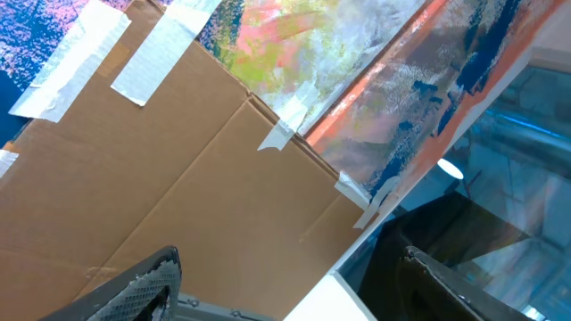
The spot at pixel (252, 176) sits 57.9 centimeters from the camera.
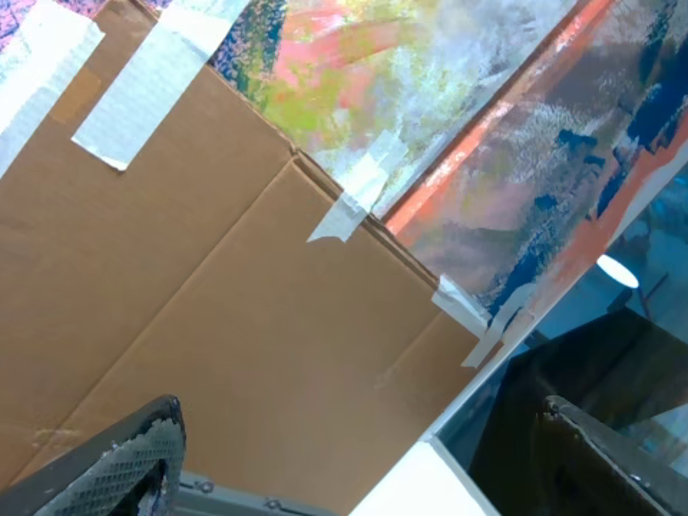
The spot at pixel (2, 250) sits 40.6 centimeters from the camera.
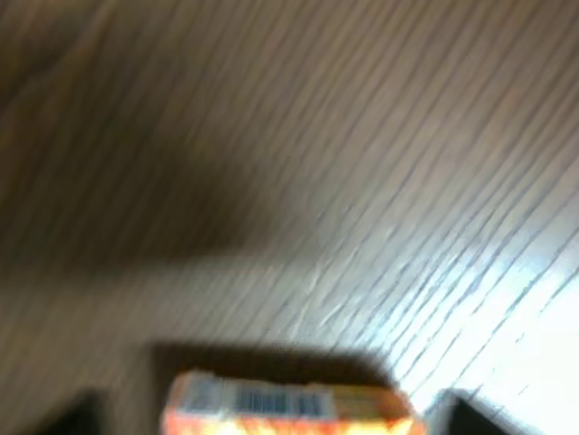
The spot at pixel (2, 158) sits 14.5 centimeters from the camera.
